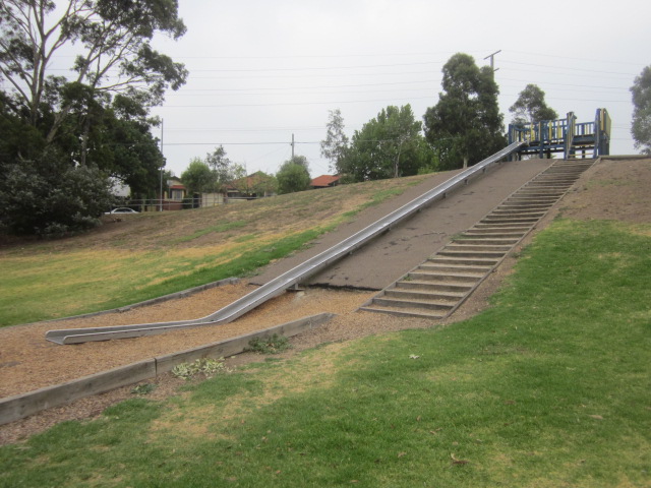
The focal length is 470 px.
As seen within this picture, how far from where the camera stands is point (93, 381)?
5.27 meters

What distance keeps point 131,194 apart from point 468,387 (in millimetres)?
53874

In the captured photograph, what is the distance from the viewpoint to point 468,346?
21.2 feet

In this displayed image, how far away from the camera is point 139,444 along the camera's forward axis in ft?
13.5

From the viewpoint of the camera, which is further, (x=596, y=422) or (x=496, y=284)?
(x=496, y=284)

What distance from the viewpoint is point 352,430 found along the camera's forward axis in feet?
13.9

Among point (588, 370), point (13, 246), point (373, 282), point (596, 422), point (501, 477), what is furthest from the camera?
point (13, 246)

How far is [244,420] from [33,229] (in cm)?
2450

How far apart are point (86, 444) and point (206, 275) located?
367 inches

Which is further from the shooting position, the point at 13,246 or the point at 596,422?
the point at 13,246

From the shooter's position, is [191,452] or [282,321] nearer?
[191,452]

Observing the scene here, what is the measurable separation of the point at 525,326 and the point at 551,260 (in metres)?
2.98

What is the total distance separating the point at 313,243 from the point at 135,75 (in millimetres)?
20764

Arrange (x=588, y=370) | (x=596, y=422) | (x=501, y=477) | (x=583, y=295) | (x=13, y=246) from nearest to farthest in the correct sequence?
(x=501, y=477)
(x=596, y=422)
(x=588, y=370)
(x=583, y=295)
(x=13, y=246)

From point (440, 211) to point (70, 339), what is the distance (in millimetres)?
11272

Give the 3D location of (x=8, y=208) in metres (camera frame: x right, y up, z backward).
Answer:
(-15.48, 1.71, -22.81)

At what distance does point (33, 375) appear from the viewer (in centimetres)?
564

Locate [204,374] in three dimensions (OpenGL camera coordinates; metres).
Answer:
(-1.57, -1.70, -6.08)

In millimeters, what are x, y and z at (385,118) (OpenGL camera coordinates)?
(6824, 14407, -53562)

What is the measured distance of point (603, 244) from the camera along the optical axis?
9586 mm

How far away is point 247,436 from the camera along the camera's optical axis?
13.9ft

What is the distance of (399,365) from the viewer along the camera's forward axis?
591 cm

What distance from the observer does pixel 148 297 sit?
11906 millimetres
